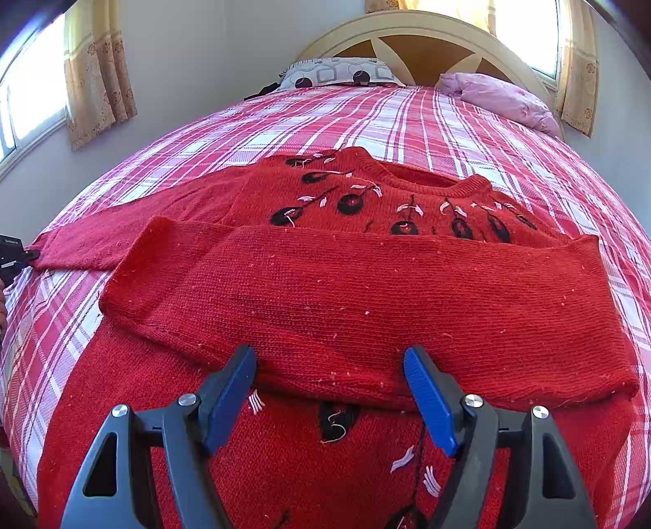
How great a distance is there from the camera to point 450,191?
219 millimetres

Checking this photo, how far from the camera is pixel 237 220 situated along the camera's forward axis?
19.4 centimetres

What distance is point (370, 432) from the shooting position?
0.085 m

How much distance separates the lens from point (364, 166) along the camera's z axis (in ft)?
0.811

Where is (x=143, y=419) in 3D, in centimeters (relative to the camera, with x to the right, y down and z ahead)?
(-6.0, 4.9, 5.5)

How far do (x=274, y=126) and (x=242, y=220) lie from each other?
325 mm

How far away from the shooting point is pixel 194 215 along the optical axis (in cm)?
21.1

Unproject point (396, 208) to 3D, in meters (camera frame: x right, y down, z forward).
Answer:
(0.058, -0.047, 0.199)

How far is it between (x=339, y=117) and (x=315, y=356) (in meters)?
0.476

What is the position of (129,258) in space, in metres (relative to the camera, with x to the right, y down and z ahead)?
(-0.148, -0.008, 0.149)

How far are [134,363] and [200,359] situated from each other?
5.0 centimetres

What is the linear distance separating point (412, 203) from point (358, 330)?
131 millimetres

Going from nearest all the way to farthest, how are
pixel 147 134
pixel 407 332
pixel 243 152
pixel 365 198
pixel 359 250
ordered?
1. pixel 407 332
2. pixel 359 250
3. pixel 365 198
4. pixel 243 152
5. pixel 147 134

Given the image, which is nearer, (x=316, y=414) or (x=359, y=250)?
(x=316, y=414)

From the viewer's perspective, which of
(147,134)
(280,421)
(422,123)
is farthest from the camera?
(147,134)

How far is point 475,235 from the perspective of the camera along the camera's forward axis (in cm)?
17.3

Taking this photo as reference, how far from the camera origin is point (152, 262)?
0.158 metres

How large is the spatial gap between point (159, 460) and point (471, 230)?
25.1 cm

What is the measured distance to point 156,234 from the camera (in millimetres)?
168

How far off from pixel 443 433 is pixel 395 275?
95 mm

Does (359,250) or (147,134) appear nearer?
(359,250)

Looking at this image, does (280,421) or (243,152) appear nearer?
(280,421)

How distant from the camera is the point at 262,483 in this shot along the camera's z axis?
0.232ft
